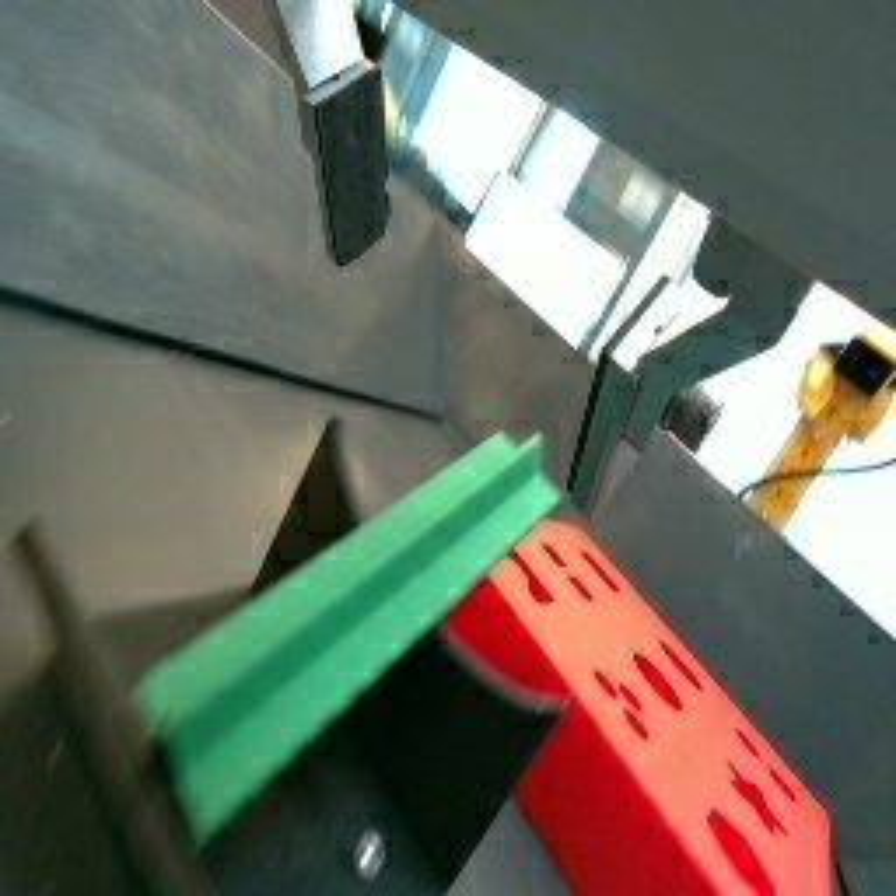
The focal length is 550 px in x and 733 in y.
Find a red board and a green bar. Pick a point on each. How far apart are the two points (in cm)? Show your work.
Red board: at (652, 778), depth ≈ 23.6 cm
Green bar: at (239, 701), depth ≈ 13.3 cm
Offset in the image plane ≈ 15.5 cm
Depth offset = 23.6 − 13.3 = 10.3 cm
Straight-line distance = √(offset in the image plane² + depth offset²) = √(15.5² + 10.3²) = 18.6 cm
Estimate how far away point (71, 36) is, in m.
0.313
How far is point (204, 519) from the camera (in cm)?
25.5
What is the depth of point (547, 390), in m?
0.632
